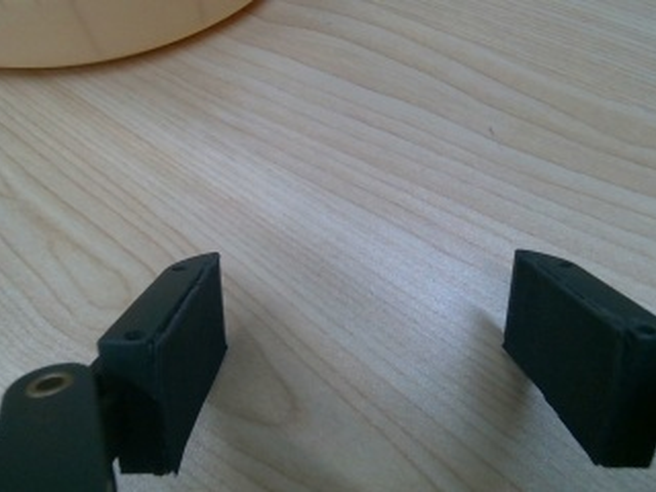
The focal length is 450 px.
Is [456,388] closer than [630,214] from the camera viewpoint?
Yes

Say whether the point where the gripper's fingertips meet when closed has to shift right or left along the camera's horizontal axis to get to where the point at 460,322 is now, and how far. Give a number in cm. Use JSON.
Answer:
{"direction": "right", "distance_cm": 2.4}

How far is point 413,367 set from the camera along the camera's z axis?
10.5 centimetres

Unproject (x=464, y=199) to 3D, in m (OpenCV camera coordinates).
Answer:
(0.040, -0.014, 0.130)

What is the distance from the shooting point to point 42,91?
6.00 inches

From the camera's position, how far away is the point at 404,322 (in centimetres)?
11.1

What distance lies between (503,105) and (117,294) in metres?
0.133

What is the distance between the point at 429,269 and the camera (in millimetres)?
118

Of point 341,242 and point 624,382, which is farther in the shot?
point 341,242

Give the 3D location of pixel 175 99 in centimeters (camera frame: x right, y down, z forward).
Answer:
(-5.2, -5.0, 15.1)

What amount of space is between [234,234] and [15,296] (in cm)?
5.8

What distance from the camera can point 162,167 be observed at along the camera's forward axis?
13.6 cm

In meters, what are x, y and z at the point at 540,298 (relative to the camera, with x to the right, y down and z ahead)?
(0.039, 0.010, 0.082)

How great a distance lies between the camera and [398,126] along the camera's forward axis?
0.475 feet

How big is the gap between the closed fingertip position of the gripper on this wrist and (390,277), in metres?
0.009

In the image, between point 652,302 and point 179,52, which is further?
point 179,52

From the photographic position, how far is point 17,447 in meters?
0.050

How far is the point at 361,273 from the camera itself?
0.118 meters

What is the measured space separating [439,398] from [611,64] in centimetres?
14.0

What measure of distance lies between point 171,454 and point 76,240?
0.261 feet

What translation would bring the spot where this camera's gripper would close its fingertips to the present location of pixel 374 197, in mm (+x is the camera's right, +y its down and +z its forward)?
(5, -23, 18)

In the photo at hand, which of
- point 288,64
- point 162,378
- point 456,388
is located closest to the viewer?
point 162,378

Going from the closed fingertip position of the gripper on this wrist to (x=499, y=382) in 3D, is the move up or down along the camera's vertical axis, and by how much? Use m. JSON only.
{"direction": "down", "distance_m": 0.023}

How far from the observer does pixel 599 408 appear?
0.226 feet

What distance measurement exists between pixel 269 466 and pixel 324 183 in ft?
0.252

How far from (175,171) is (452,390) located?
99 millimetres

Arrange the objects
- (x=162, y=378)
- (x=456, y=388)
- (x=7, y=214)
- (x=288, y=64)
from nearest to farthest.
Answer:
1. (x=162, y=378)
2. (x=456, y=388)
3. (x=7, y=214)
4. (x=288, y=64)
